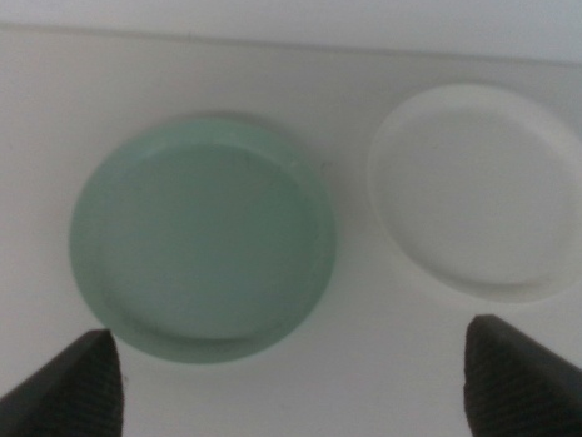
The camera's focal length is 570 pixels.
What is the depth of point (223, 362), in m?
0.38
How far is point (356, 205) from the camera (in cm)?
45.0
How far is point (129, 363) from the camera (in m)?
0.38
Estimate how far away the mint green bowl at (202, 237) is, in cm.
41.3
